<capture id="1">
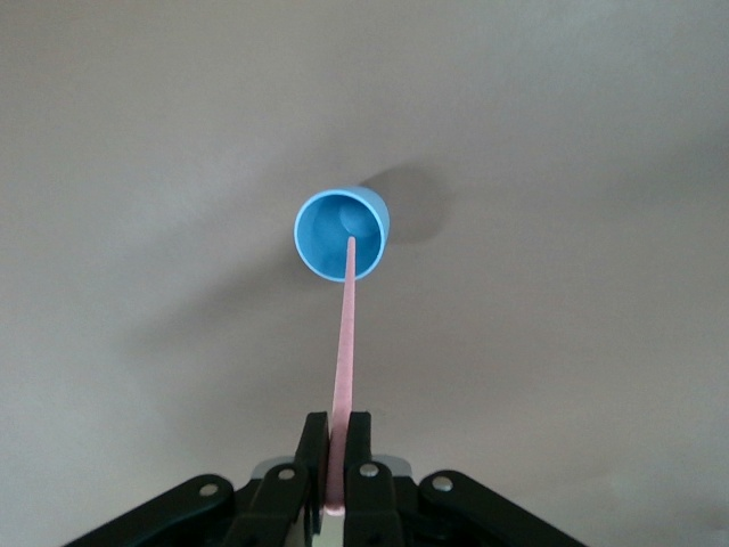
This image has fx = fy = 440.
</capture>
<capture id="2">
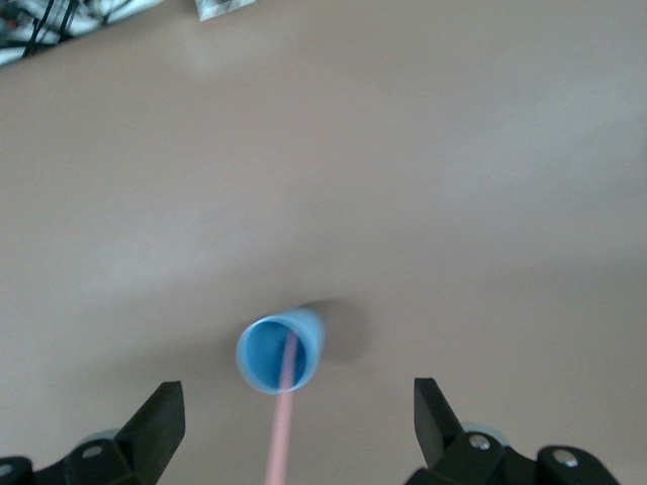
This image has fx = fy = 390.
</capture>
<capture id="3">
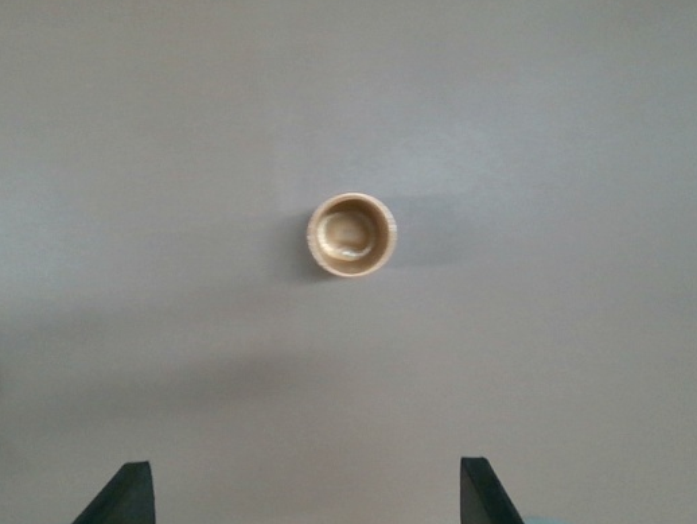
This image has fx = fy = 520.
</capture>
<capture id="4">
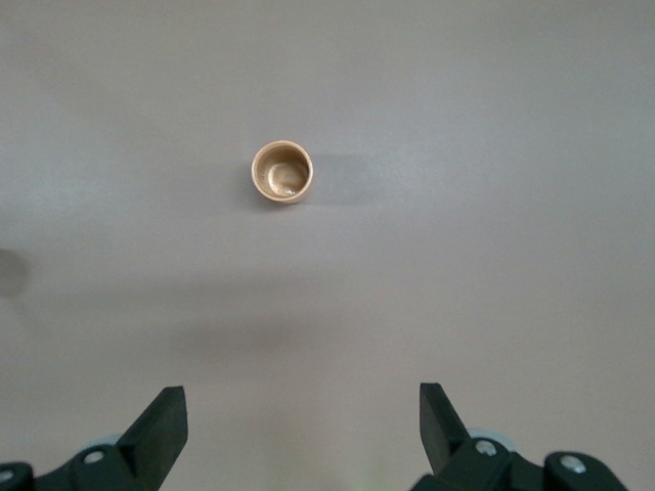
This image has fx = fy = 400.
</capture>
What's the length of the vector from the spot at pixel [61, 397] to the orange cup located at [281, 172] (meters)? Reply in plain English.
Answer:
The actual distance between the spot at pixel [61, 397] and the orange cup located at [281, 172] is close to 0.545 metres.
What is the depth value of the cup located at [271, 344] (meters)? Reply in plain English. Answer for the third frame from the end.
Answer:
The cup located at [271, 344] has a depth from the camera of 0.461 metres.
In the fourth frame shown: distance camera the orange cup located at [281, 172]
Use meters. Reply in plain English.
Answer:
In camera coordinates, the orange cup located at [281, 172] has a depth of 0.629 metres.
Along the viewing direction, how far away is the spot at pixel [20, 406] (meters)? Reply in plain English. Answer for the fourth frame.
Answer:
By my estimate, the spot at pixel [20, 406] is 0.681 metres from the camera.
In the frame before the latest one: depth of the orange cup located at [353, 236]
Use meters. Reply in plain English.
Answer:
From where the picture was taken, the orange cup located at [353, 236] is about 0.598 metres away.
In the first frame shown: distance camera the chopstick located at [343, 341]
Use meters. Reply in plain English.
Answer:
The scene depth at the chopstick located at [343, 341] is 0.211 metres.
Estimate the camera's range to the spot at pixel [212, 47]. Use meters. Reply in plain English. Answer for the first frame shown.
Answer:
The spot at pixel [212, 47] appears at a camera distance of 0.439 metres.
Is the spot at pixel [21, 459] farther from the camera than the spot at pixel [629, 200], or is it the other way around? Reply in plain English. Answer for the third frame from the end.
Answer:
Of the spot at pixel [21, 459] and the spot at pixel [629, 200], the one sitting further away is the spot at pixel [629, 200].
